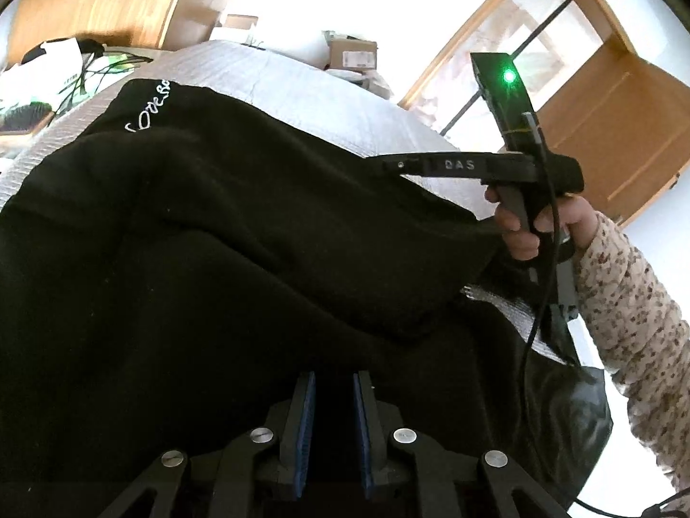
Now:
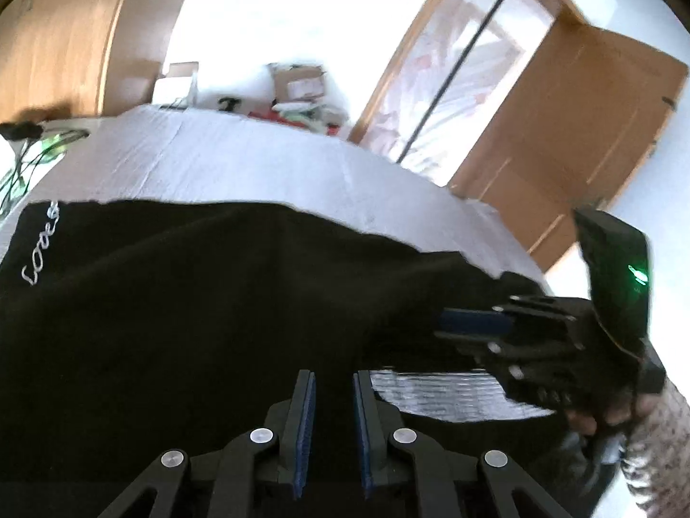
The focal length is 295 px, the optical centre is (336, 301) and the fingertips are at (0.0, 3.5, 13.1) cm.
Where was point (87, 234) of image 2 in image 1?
[197, 114]
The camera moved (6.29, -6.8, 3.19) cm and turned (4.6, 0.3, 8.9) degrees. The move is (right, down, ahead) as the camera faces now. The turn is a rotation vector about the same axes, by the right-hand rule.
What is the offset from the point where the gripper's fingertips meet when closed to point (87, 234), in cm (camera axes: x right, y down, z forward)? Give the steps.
Match in image 1: (197, 114)
Lens distortion: too large to triangulate
Depth by eye ≈ 14.7 cm
Right of the camera ≈ -17.5 cm
Down from the camera ≈ -4.7 cm
Offset = (right, down, depth) − fingertips = (-17.5, -4.7, 14.7) − (0.0, 3.5, 13.1) = (-17.5, -8.2, 1.6) cm
Between the fingers? no
